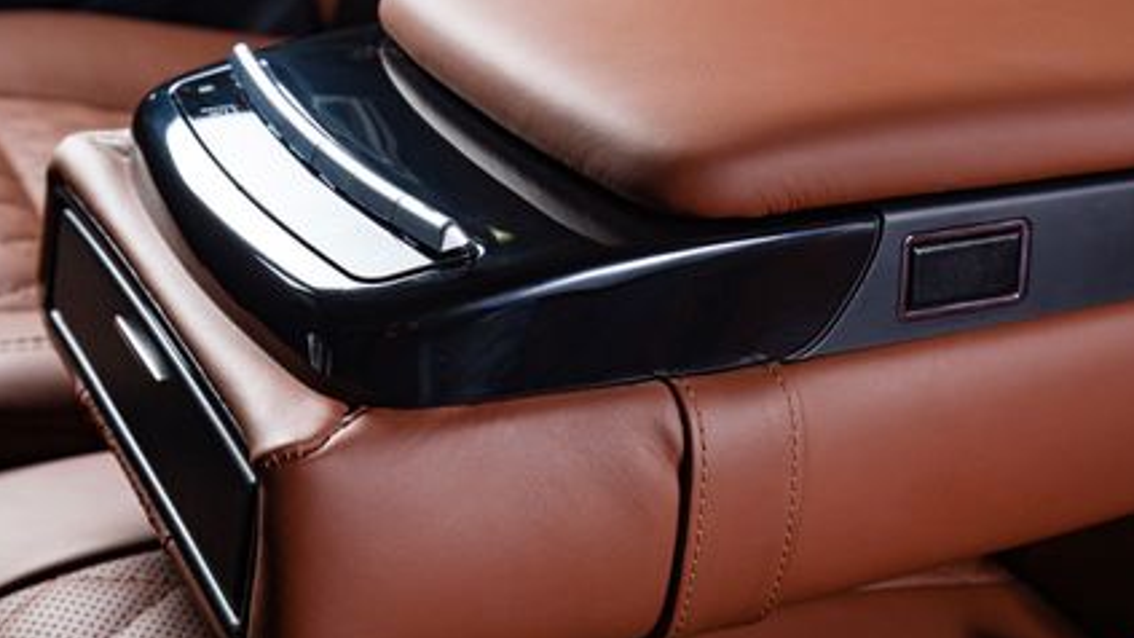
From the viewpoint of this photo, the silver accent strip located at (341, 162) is 1164 mm away.
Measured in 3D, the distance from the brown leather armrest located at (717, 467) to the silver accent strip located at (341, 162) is 199 mm.
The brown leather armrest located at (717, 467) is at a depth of 1118 mm.
